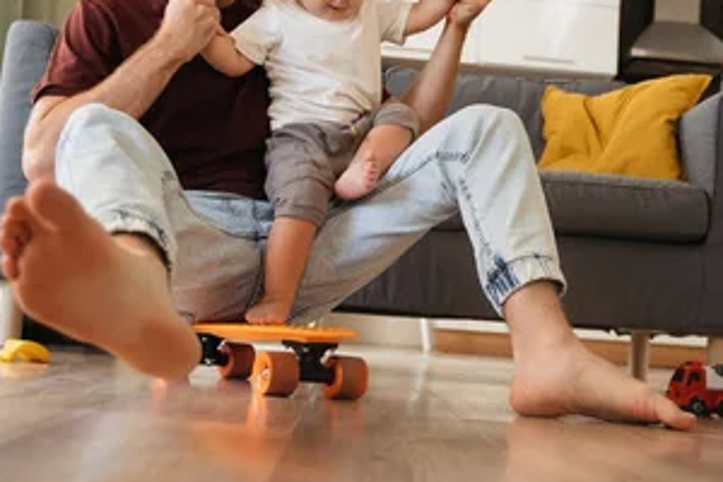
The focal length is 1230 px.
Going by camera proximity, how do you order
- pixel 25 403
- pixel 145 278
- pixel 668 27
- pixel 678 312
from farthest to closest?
pixel 668 27
pixel 678 312
pixel 25 403
pixel 145 278

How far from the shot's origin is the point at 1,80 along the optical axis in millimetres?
2718

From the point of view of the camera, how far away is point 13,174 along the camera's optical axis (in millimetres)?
2646

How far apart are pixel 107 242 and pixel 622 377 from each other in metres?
0.71

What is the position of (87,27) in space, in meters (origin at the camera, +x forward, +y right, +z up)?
(1.75, -0.38, 0.30)

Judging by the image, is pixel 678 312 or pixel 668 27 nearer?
pixel 678 312

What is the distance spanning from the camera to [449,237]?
3105 mm

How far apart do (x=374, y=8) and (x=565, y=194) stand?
133 centimetres

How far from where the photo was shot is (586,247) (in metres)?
3.16

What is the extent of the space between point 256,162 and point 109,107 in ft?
1.04

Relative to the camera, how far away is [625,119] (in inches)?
150

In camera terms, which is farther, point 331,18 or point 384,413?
point 331,18

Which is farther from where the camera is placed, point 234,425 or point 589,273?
point 589,273

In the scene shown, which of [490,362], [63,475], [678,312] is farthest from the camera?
[490,362]

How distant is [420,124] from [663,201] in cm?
148

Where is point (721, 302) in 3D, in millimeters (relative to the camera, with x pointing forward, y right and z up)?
(3151, 931, -159)

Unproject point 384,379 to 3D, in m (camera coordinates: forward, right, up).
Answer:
(2.39, 0.05, -0.27)

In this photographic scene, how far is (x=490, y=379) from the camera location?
2800mm

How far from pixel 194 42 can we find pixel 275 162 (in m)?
0.21

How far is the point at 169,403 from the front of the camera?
1339 millimetres

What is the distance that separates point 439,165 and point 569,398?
372mm

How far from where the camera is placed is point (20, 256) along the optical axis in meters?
0.79

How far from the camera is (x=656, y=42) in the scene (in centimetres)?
623
